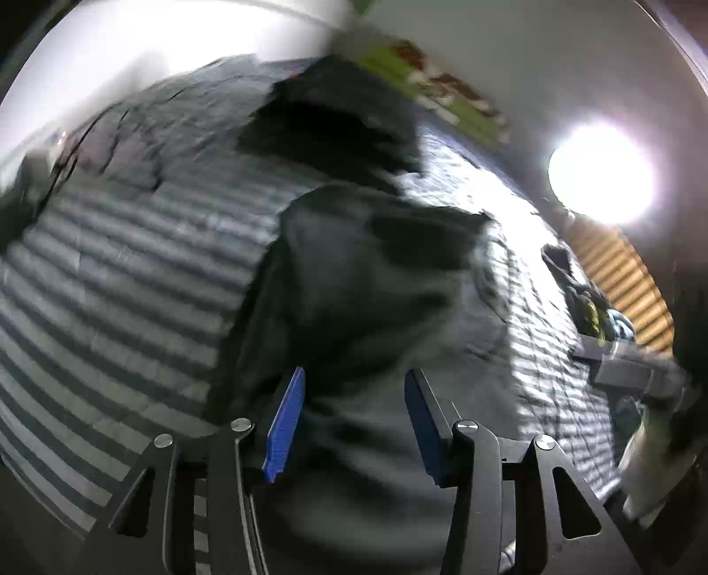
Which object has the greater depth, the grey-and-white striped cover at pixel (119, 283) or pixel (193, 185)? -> Pixel (193, 185)
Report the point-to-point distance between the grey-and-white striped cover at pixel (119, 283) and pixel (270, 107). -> 25.7 centimeters
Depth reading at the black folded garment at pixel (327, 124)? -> 26.9 centimeters
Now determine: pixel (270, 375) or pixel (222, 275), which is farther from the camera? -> Pixel (222, 275)
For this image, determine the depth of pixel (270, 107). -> 25.8 centimeters
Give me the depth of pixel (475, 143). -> 124.0 centimeters
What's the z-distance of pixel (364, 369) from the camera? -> 17.8 centimeters
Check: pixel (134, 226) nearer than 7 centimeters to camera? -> No
